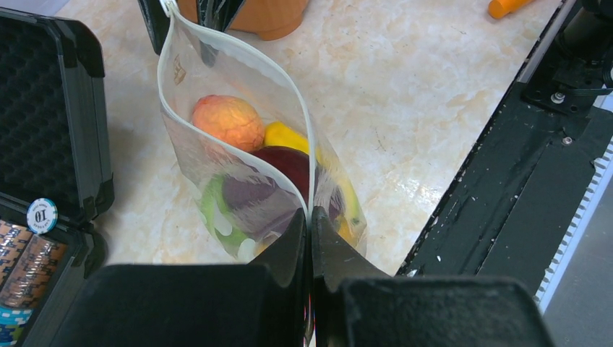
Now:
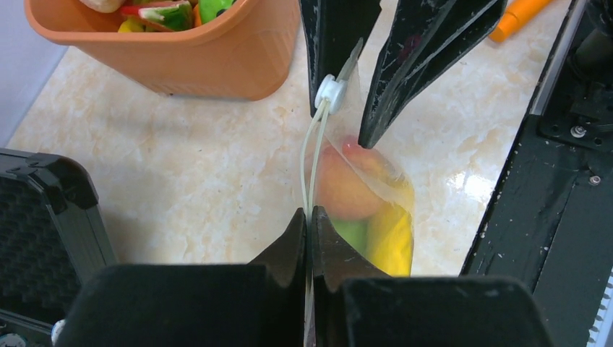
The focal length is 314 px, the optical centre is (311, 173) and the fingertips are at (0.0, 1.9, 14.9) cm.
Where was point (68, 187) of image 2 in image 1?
[81, 45]
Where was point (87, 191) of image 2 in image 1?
[97, 62]
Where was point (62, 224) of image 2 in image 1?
[69, 79]
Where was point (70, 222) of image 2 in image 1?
[76, 81]
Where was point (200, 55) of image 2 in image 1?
out of view
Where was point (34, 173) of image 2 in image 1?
[54, 20]
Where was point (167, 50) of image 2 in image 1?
out of view
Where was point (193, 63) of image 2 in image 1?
out of view
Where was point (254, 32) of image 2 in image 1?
out of view
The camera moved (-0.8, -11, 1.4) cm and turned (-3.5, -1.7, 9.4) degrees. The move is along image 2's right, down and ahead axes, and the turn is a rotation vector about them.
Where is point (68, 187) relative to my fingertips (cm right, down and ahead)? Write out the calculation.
In image 1: (81, 45)
Lens distortion: small
Without the rotation = (81, 45) rotated by (3.5, 1.7, -9.4) degrees = (71, 64)
Shift in y = 64 − 187 = -123 px
Pixels from centre = 64 − 173 = -109 px
Depth = (focal length × move down − pixels from centre × move ahead) ÷ shift = (314 × (-11) − (-109) × 1.4) ÷ (-123) = (-3454 − (-152.6)) ÷ (-123) = -3301.4 ÷ (-123) = 26.8 cm
Right of the camera ≈ -21.1 cm
Down from the camera ≈ 1.2 cm
Offset = (right, down, depth) − fingertips = (-21.1, 1.2, 26.8) − (0.0, 1.9, 14.9) = (-21.1, -0.7, 11.9) cm
Would closing now pinch that exact spot? no
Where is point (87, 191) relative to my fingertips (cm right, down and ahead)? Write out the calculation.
In image 1: (97, 62)
Lens distortion: small
Without the rotation = (97, 62) rotated by (3.5, 1.7, -9.4) degrees = (90, 79)
Shift in y = 79 − 191 = -112 px
Pixels from centre = 79 − 173 = -94 px
Depth = (focal length × move down − pixels from centre × move ahead) ÷ shift = (314 × (-11) − (-94) × 1.4) ÷ (-112) = (-3454 − (-131.6)) ÷ (-112) = -3322.4 ÷ (-112) = 29.7 cm
Right of the camera ≈ -21.5 cm
Down from the camera ≈ 1.7 cm
Offset = (right, down, depth) − fingertips = (-21.5, 1.7, 29.7) − (0.0, 1.9, 14.9) = (-21.5, -0.2, 14.8) cm
Would closing now pinch that exact spot? no
